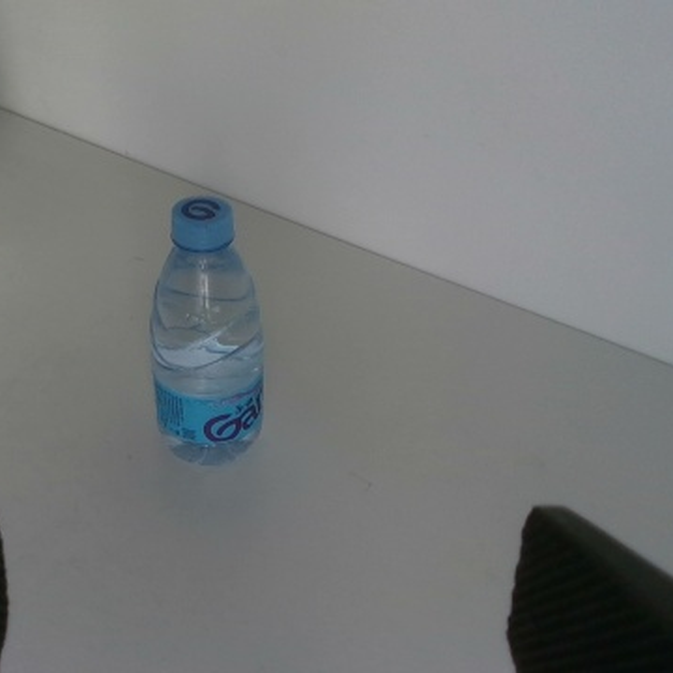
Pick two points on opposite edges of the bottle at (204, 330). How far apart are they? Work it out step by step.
Physical size ≈ 6.1 cm
Edge pixels: (150, 330), (262, 330)
Apparent size = 262 - 150 = 112 px
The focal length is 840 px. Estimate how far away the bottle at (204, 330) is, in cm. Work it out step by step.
Depth = focal length × physical size / apparent size = 840 × 6.1 / 112 = 45.8 cm
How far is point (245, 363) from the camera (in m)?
0.458
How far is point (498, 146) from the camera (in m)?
0.560
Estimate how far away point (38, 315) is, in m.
0.625
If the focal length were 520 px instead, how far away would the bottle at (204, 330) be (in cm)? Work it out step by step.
Depth = focal length × physical size / apparent size = 520 × 6.1 / 112 = 28.3 cm
